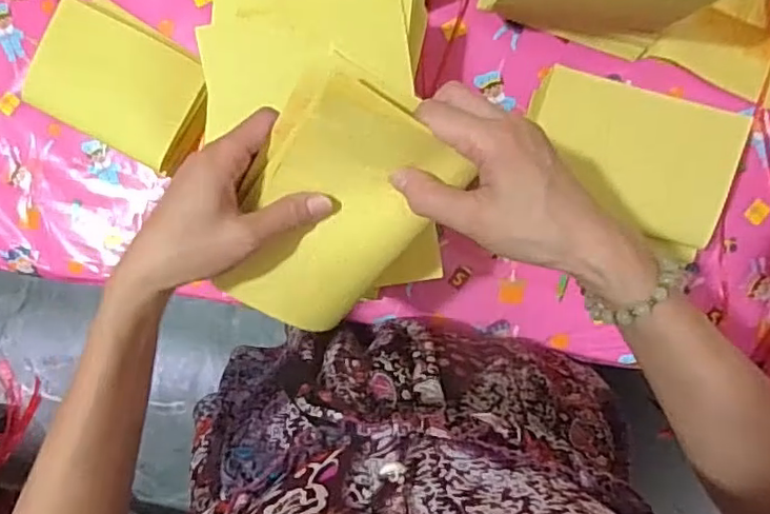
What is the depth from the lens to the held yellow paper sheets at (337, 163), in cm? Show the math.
Edge pixels: (401, 105), (241, 304)
Actual span parallel to the image plane ≈ 16.0 cm
Span in pixels = √((401 − 241)² + (304 − 105)²) = 255 px
Focal length ≈ 630 px
Distance = focal length × actual span / span in pixels = 630 × 16.0 / 255 = 39.5 cm
